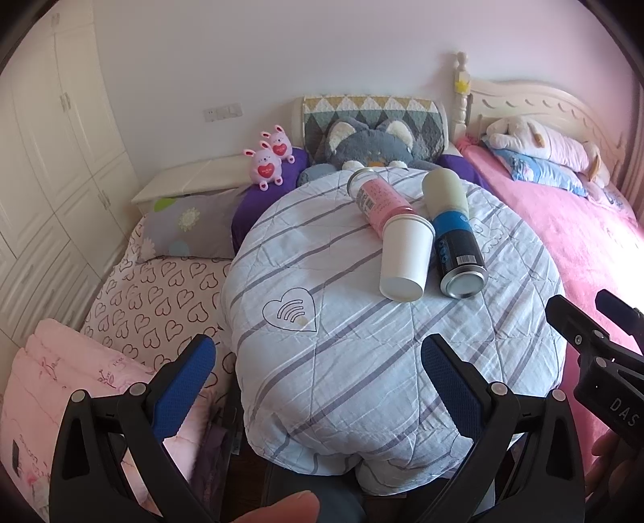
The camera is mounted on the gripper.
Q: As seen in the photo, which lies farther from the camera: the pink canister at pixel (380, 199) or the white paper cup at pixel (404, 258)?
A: the pink canister
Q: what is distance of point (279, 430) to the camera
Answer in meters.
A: roughly 0.249 meters
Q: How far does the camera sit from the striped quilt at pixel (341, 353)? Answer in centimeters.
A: roughly 24.9 centimeters
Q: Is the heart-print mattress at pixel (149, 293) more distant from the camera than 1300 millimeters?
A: no
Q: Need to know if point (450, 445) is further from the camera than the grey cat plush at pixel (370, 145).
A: no
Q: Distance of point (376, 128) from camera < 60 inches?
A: yes
